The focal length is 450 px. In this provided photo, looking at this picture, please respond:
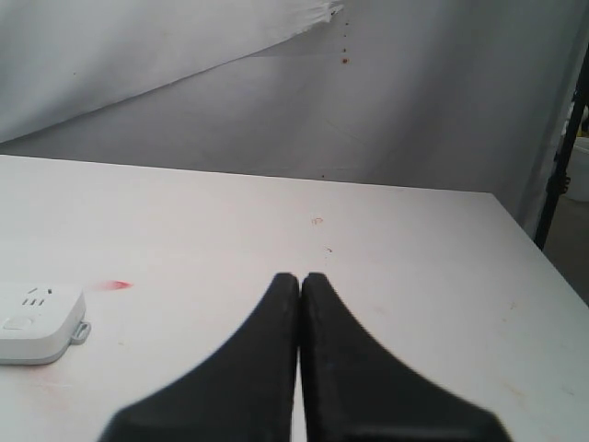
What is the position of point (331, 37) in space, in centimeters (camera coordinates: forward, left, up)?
(83.4, -6.9, 30.1)

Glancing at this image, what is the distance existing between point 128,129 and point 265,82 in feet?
0.882

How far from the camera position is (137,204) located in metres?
0.591

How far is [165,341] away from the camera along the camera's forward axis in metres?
0.380

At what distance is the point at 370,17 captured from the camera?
0.825m

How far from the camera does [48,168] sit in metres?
0.669

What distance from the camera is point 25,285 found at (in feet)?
1.258

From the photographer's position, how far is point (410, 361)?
1.258ft

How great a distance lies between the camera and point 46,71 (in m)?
0.771

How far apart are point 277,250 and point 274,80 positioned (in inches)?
17.15

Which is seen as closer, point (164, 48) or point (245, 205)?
point (245, 205)

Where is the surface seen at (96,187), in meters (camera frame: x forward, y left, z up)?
(0.624, 0.270, 0.020)

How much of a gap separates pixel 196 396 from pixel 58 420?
310 millimetres

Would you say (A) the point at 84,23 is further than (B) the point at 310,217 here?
Yes

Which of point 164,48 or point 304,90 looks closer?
point 164,48

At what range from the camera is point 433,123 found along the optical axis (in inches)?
35.97

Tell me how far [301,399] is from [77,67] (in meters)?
0.682
